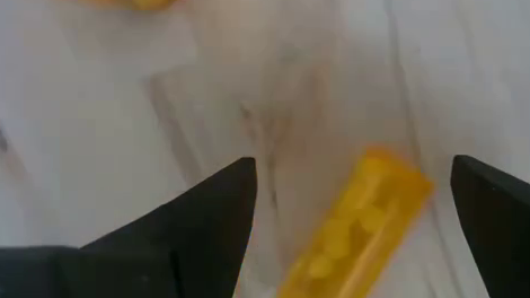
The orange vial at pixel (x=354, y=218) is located 1.4 cm from the end effector's fingertips.
